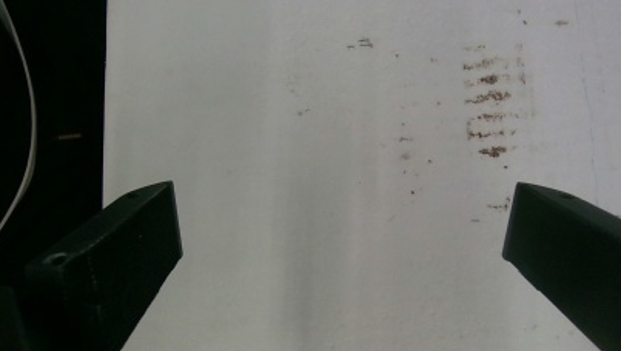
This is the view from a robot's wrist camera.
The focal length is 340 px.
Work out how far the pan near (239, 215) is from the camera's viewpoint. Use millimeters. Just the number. not in view
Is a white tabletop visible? yes
